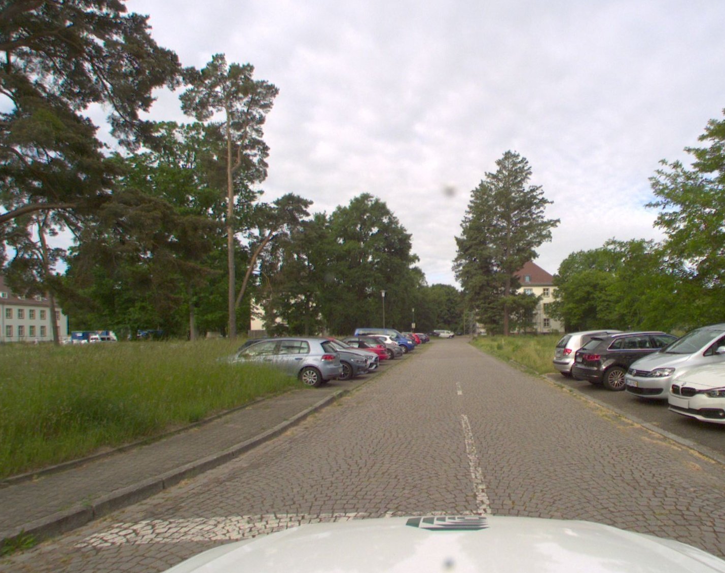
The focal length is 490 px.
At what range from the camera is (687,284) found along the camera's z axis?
15.2 m

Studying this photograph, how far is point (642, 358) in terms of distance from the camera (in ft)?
31.9

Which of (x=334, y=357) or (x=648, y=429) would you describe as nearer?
(x=648, y=429)

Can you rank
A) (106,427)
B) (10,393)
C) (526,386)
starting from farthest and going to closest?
(526,386) > (10,393) > (106,427)

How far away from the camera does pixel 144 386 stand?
852cm

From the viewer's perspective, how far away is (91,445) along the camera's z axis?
663cm

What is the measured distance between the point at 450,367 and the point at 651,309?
844 centimetres

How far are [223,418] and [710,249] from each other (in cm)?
1579

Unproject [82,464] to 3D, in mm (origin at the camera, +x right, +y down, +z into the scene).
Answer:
(-3269, 2123, 6314)

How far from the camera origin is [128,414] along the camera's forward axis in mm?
7555

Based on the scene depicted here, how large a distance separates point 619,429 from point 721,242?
12081mm

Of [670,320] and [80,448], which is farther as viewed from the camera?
[670,320]

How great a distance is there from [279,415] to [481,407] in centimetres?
396

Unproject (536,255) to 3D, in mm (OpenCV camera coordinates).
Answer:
(26659, -4615, 71950)

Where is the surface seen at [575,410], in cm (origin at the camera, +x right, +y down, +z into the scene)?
(420, 239, 899)

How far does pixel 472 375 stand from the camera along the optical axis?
55.7 feet

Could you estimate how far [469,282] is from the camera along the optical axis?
253 feet

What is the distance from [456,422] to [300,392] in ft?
18.9

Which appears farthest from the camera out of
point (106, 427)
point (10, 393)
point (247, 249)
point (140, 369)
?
point (247, 249)

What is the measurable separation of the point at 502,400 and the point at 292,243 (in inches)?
2182

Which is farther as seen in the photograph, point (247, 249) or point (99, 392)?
point (247, 249)

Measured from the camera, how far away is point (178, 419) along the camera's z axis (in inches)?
330

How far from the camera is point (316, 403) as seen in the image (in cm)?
1080
